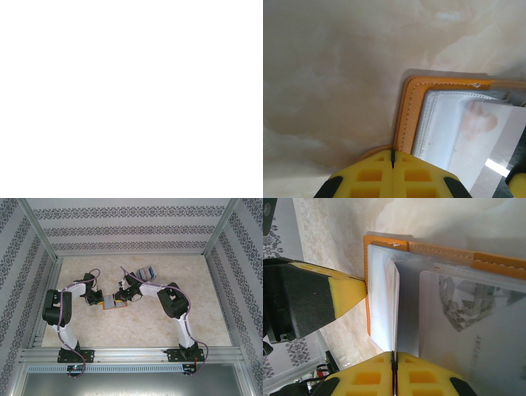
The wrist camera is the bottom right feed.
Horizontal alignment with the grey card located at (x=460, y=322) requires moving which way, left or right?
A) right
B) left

A) right

